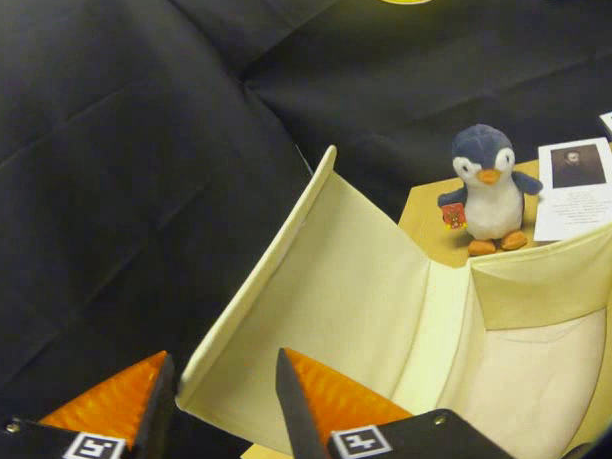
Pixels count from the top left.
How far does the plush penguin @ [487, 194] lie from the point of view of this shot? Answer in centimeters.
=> ~47.6cm
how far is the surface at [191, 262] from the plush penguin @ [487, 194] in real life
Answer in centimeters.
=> ~60.4cm
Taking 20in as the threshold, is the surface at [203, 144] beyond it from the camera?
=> yes
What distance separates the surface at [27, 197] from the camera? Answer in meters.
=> ~0.431m
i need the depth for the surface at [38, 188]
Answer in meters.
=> ~0.447m
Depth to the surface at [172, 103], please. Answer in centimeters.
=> ~68.0cm
